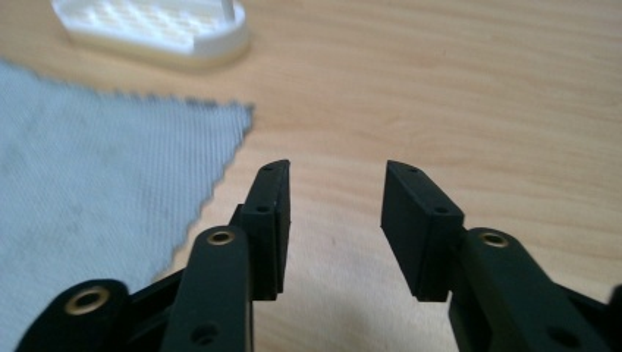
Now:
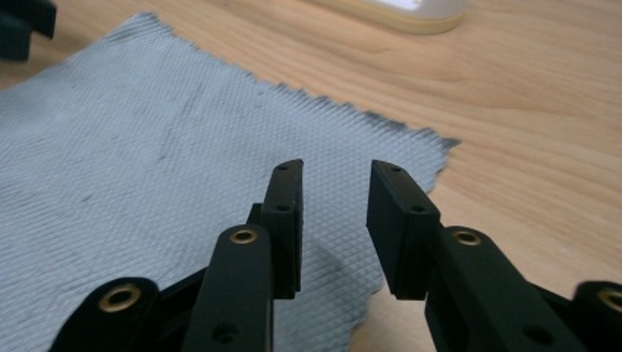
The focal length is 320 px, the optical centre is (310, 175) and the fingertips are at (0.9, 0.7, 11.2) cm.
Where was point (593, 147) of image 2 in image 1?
[335, 154]
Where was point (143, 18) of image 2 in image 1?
out of view
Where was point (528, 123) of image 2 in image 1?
[285, 142]
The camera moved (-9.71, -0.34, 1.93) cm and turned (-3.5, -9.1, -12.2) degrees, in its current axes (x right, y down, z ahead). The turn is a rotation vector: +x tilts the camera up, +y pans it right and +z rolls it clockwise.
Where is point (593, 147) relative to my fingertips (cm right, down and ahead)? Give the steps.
In image 1: (335, 154)
Lens distortion: small
Corrected for the turn = (335, 154) rotated by (3.5, 9.1, 12.2) degrees = (393, 145)
Shift in x = 393 - 593 = -200 px
Pixels from centre = 393 - 310 = 83 px
Depth = (focal length * move right - pixels from centre * move ahead) / shift = (320 * (-9.71) - 83 * 1.93) / (-200) = (-3107.2 - 160.19) / (-200) = -3267.39 / (-200) = 16.3 cm
Right of the camera ~ 14.6 cm
Down from the camera ~ -1.5 cm
Offset = (right, down, depth) - fingertips = (14.6, -1.5, 16.3) - (0.9, 0.7, 11.2) = (13.7, -2.2, 5.1) cm
Would the fingertips close on that exact spot? no
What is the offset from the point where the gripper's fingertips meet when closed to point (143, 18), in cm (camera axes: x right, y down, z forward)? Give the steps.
In image 1: out of view, so can't triangulate
Depth ~ 22.2 cm
Right of the camera ~ -11.7 cm
Down from the camera ~ -11.1 cm
Offset = (right, down, depth) - fingertips = (-11.7, -11.1, 22.2) - (0.9, 0.7, 11.2) = (-12.6, -11.8, 11.0) cm
Would the fingertips close on that exact spot? no
